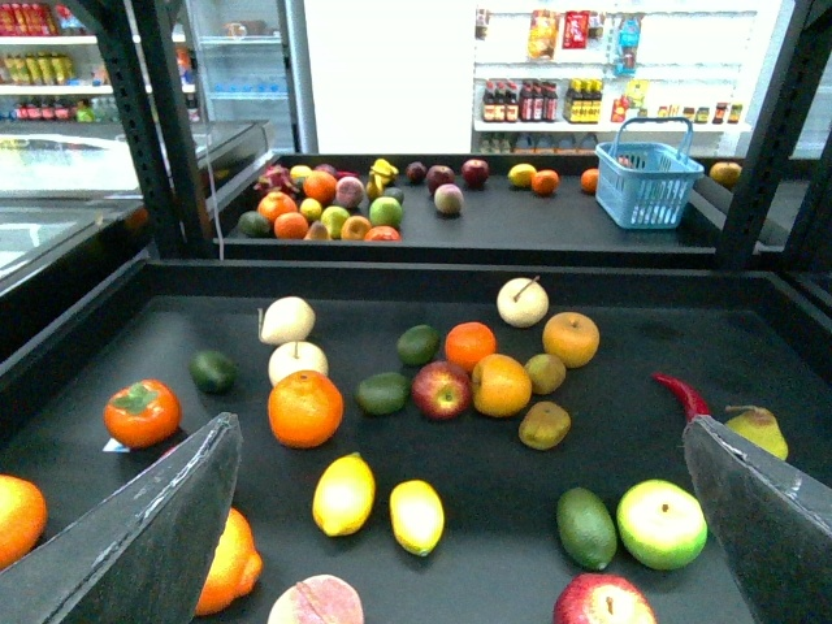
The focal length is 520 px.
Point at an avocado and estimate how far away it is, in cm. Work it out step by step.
Location: (585, 525)
Opposite edges: (561, 541), (610, 517)
Span in the image = sqrt((610 - 561)^2 + (541 - 517)^2) = 55 px
Real span ≈ 5.5 cm
Depth = focal length * real span / span in the image = 520 * 5.5 / 55 = 52.0 cm
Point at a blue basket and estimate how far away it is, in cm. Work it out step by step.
Location: (648, 181)
Opposite edges: (598, 173), (703, 173)
Span in the image = 703 - 598 = 105 px
Real span ≈ 28.9 cm
Depth = focal length * real span / span in the image = 520 * 28.9 / 105 = 143.1 cm
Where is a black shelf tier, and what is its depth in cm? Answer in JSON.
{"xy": [507, 501], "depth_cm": 59.0}
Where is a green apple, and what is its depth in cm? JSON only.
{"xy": [661, 523], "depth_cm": 49.8}
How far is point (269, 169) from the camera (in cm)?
161.3
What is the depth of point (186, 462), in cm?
8.2
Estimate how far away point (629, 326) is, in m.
0.903
